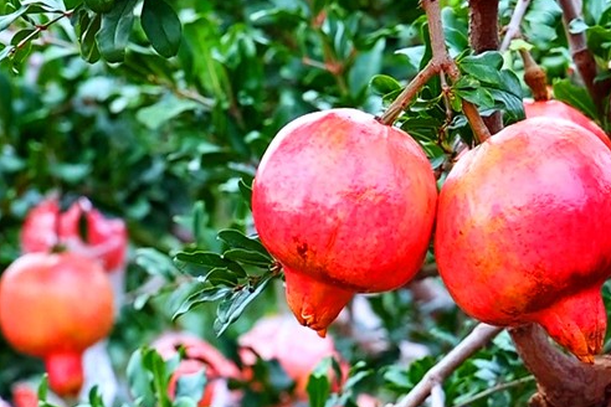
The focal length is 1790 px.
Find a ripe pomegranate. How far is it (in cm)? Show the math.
Pixel: (534, 231)
Edges: (532, 119), (559, 343)
Apparent size = sqrt((559 - 532)^2 + (343 - 119)^2) = 226 px
Physical size: about 10.1 cm
Distance from the camera = focal length * physical size / apparent size = 1790 * 10.1 / 226 = 80.0 cm
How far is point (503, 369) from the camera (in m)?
1.132
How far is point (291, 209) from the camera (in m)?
0.810
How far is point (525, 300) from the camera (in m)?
0.807
